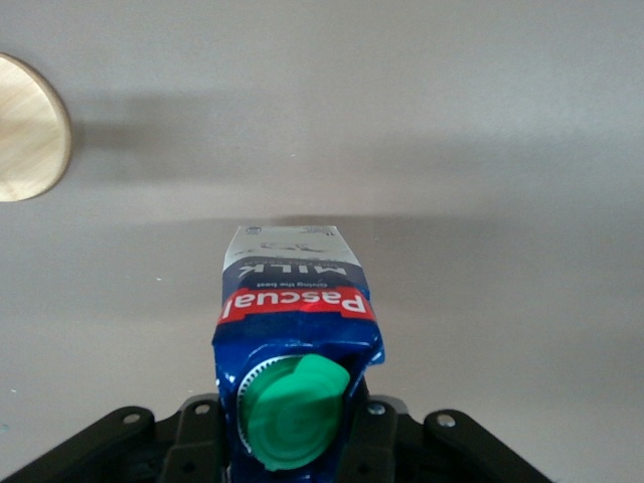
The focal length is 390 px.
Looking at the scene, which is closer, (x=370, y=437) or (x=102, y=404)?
(x=370, y=437)

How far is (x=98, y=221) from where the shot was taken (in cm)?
36.1

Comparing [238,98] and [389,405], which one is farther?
[238,98]

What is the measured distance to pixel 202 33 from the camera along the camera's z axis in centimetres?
32.1

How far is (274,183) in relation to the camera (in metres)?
0.355

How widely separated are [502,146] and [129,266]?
1.201 ft

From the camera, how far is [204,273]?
0.377m

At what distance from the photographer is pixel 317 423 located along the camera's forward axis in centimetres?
11.6

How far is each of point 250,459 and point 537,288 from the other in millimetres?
359

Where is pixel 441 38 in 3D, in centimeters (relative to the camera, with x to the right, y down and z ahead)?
(9.8, -17.4, 32.6)

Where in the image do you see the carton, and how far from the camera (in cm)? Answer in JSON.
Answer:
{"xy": [294, 303], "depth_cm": 13.2}

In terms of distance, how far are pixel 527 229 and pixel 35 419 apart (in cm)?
54.7

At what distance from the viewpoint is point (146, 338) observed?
394 millimetres

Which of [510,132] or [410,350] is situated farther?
[410,350]

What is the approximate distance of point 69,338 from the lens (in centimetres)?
39.2

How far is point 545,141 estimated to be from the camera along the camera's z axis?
0.350m

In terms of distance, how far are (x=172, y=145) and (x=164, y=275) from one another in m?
0.124

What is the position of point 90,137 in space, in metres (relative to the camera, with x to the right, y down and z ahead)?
(-0.207, -0.096, 0.340)
